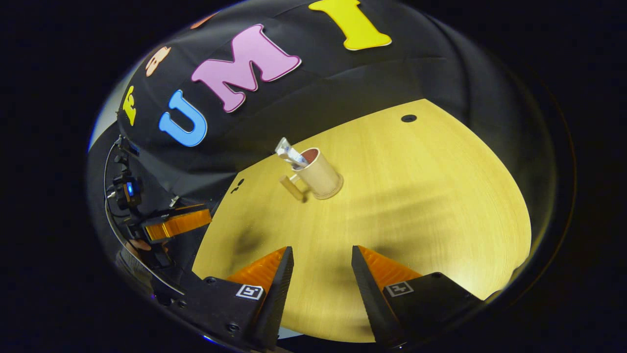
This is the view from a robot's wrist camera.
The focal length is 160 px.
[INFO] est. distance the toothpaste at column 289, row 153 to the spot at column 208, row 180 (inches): 33.1
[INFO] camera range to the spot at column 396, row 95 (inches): 18.0
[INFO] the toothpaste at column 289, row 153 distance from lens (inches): 13.0
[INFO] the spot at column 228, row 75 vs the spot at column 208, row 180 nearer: spot at column 228, row 75
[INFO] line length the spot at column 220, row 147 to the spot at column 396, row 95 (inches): 33.2
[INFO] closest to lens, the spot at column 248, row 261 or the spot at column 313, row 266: spot at column 313, row 266
